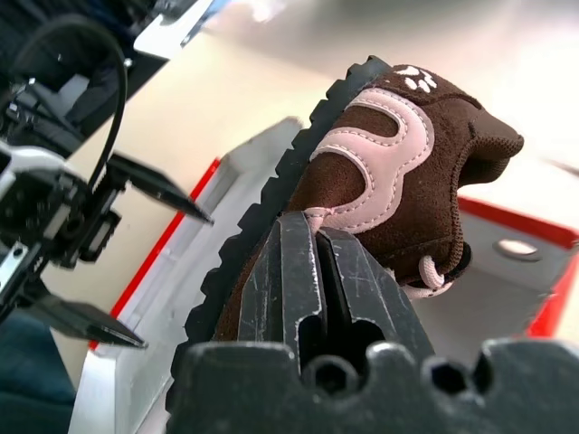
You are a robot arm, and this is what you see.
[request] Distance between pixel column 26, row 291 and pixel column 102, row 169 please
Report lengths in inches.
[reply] About 3.6 inches
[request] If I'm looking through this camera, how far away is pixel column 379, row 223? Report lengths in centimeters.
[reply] About 11.3 centimeters
